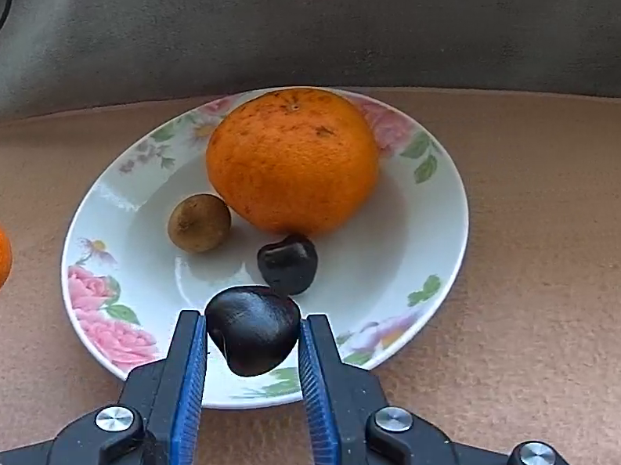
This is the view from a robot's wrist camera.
Q1. Suppose the photo fades out column by column, beginning on the right. Is the brown longan gone before the middle of the picture? Return JSON.
A1. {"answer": "no"}

Q2. Suppose a depth-based mist overlay is applied to the picture. Which of the dark chestnut-like fruit at 254,330 or the brown longan would be hidden less by the mist? Return JSON.
A2. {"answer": "the dark chestnut-like fruit"}

Q3. Is the horizontal gap from the brown longan to the left edge bigger than half the image width? Return JSON.
A3. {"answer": "no"}

